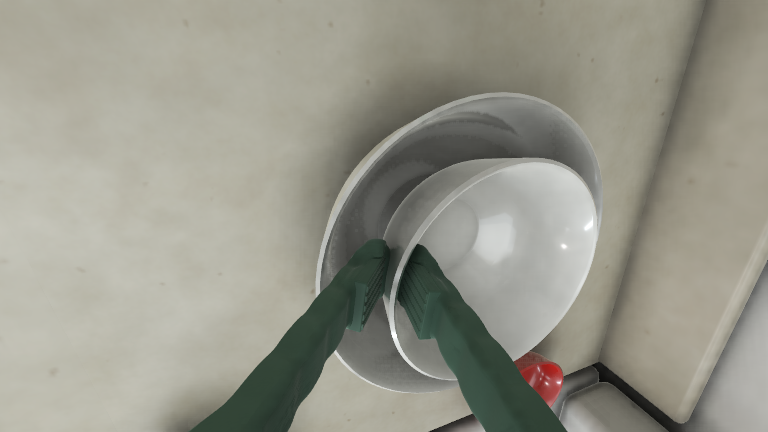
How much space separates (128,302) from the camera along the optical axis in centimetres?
20.5

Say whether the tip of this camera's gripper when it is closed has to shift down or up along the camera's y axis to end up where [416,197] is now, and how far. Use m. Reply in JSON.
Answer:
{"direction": "up", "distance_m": 0.038}

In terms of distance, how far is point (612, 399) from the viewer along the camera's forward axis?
412 millimetres

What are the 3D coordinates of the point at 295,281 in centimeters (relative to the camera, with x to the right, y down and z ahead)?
(-6.7, 4.9, 24.1)

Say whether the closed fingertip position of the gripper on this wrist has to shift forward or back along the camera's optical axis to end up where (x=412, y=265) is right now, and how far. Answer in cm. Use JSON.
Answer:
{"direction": "back", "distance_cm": 2.1}

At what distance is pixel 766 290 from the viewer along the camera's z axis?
0.958 feet

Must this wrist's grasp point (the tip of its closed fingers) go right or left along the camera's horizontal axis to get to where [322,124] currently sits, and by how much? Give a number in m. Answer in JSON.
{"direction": "left", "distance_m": 0.045}

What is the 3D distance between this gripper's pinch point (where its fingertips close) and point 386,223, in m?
0.072

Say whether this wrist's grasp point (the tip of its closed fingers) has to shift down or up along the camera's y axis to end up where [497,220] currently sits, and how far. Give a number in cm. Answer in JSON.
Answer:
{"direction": "up", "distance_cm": 2.5}

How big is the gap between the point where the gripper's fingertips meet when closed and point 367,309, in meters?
0.037

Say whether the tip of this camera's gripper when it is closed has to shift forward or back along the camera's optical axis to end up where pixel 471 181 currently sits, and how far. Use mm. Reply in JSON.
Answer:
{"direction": "back", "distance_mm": 29}

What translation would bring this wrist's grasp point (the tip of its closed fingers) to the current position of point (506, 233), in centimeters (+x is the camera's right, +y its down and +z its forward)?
(8.7, -1.5, 6.6)

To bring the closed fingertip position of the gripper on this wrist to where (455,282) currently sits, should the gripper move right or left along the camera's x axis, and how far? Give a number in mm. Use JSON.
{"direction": "right", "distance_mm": 50}

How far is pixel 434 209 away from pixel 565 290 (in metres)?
0.132

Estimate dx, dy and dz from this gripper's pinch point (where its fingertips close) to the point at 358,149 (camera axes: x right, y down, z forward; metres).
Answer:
(-0.022, -0.074, 0.048)

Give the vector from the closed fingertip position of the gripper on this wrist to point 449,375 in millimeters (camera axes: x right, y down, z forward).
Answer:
(35, 68, 18)

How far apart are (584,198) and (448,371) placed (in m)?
0.129

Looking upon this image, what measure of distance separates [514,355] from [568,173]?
0.123 meters

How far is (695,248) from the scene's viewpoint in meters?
0.321

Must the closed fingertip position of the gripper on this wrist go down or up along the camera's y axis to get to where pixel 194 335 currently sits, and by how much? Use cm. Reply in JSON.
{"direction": "down", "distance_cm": 5.7}
